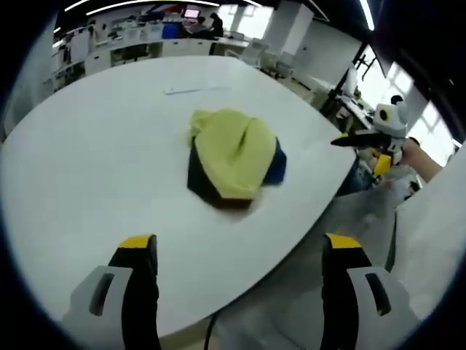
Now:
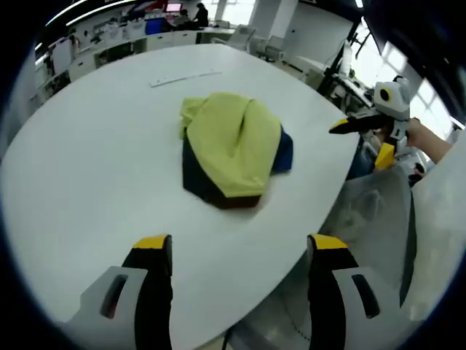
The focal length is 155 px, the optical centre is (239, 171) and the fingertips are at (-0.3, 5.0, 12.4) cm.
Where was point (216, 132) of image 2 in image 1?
[220, 143]
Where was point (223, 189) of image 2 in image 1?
[221, 191]
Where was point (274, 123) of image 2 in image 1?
[271, 140]
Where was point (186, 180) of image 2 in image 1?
[190, 181]
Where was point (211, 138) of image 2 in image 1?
[215, 149]
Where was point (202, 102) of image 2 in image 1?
[210, 115]
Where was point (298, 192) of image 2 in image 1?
[287, 202]
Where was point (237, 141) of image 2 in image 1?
[237, 153]
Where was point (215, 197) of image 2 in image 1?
[212, 197]
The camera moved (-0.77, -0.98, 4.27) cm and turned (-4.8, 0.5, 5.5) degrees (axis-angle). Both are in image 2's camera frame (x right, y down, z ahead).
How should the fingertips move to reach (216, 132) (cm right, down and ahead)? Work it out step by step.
In image 1: (220, 143)
Lens distortion: small
Corrected for the turn = (220, 143) rotated by (4.8, -0.5, -5.5) degrees = (215, 131)
Shift in x = 215 - 216 = -1 px, too small to triangulate
Depth: about 23.9 cm
Right of the camera: about -3.6 cm
Down from the camera: about -6.2 cm
Offset = (right, down, depth) - fingertips = (-3.6, -6.2, 23.9) - (-0.3, 5.0, 12.4) = (-3.3, -11.2, 11.5) cm
Between the fingers? no
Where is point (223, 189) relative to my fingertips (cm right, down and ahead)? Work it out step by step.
In image 1: (221, 191)
Lens distortion: small
Corrected for the turn = (221, 191) rotated by (4.8, -0.5, -5.5) degrees = (221, 180)
Shift in y = 180 - 189 = -9 px, too small to triangulate
Depth: about 21.0 cm
Right of the camera = (x - centre x) * depth / focal length = (223 - 239) * 21.0 / 155 = -2.2 cm
Down from the camera = (y - centre y) * depth / focal length = (189 - 171) * 21.0 / 155 = 2.4 cm
Offset = (right, down, depth) - fingertips = (-2.2, 2.4, 21.0) - (-0.3, 5.0, 12.4) = (-1.9, -2.6, 8.6) cm
Between the fingers? no
